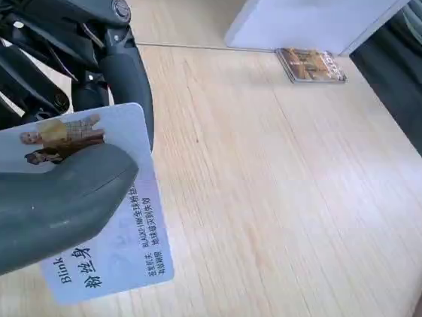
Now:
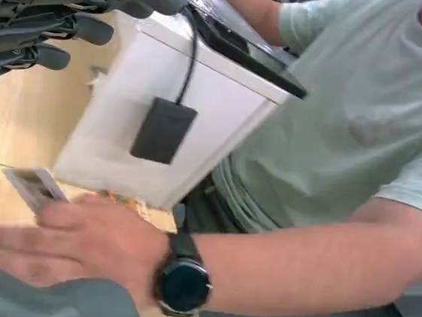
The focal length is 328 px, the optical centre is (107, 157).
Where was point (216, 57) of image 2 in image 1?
out of view
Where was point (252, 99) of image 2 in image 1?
out of view
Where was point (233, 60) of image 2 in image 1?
out of view
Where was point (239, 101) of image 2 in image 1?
out of view
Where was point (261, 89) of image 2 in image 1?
out of view
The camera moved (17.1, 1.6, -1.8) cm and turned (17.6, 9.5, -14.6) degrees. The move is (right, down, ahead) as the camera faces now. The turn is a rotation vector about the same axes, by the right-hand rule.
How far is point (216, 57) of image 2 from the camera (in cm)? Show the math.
Match in image 1: out of view, so can't triangulate
Depth: about 35.3 cm
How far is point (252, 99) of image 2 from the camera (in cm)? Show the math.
Match in image 1: out of view, so can't triangulate
Depth: about 39.2 cm
